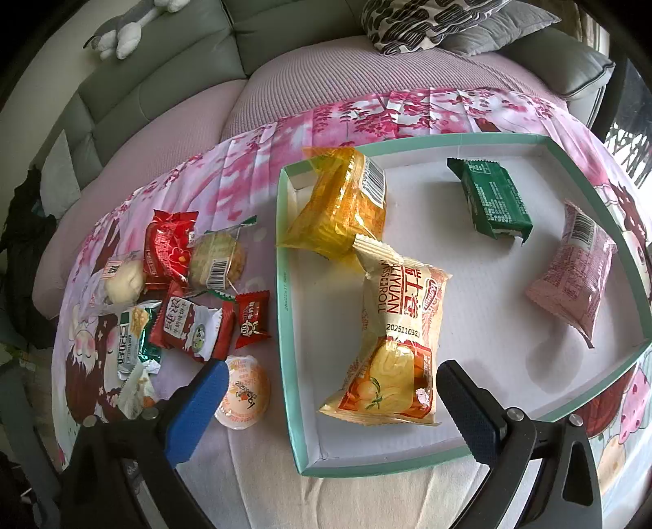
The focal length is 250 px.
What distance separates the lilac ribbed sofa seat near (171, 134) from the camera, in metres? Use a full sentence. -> From the viewpoint of this photo, the lilac ribbed sofa seat near (171, 134) is 0.434 metres away.
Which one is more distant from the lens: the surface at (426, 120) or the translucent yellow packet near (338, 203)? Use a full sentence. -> Of the surface at (426, 120) and the translucent yellow packet near (338, 203), the more remote from the camera is the surface at (426, 120).
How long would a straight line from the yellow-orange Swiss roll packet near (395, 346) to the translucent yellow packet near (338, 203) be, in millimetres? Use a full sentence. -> The distance separating the yellow-orange Swiss roll packet near (395, 346) and the translucent yellow packet near (338, 203) is roughly 84 millimetres.
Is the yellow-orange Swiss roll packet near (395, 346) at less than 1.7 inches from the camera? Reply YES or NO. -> NO
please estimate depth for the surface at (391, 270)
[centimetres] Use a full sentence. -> The camera sees the surface at (391, 270) at a depth of 12.2 centimetres.
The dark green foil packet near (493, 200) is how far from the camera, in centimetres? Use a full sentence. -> The dark green foil packet near (493, 200) appears at a camera distance of 14.0 centimetres.
